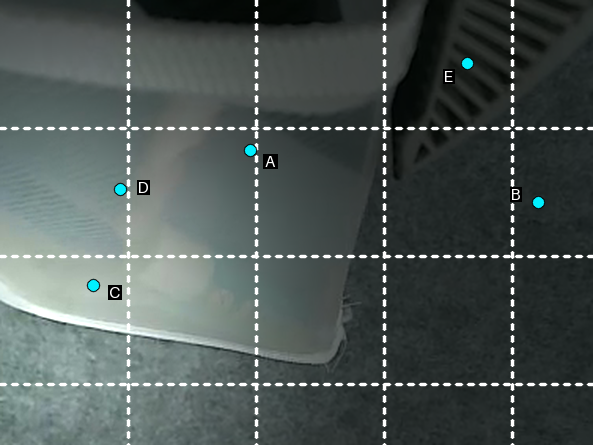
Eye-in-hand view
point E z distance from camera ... 9.8 cm.
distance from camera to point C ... 27.0 cm.
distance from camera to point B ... 25.7 cm.
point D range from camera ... 25.0 cm.
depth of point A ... 25.2 cm.
